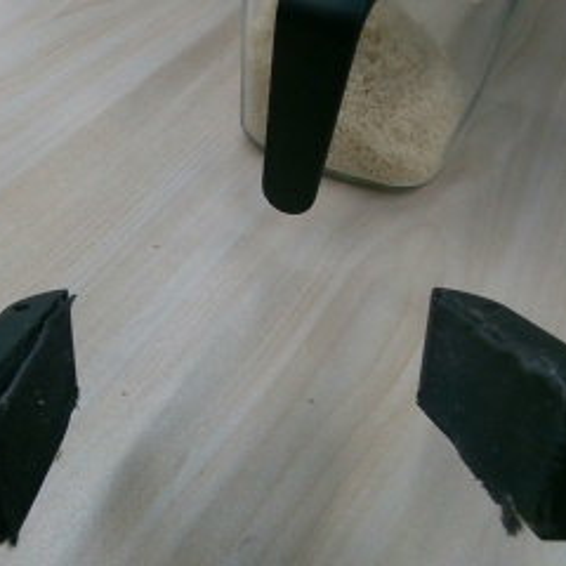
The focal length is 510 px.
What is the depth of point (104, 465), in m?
0.126
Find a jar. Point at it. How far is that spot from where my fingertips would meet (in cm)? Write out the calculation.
Where the fingertips would meet: pixel (253, 317), depth ≈ 11.4 cm
Jar: pixel (380, 76), depth ≈ 14.0 cm
Forward = object depth - fingertip depth = 14.0 - 11.4 = 2.6 cm
Right of the fingertips ≈ 3.7 cm
Down from the fingertips ≈ -6.4 cm
Total distance = √(forward² + right² + down²) = √(2.6² + 3.7² + (-6.4)²) = 7.8 cm
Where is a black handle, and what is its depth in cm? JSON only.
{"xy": [319, 24], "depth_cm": 10.7}
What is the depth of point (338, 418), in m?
0.130
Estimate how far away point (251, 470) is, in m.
0.124
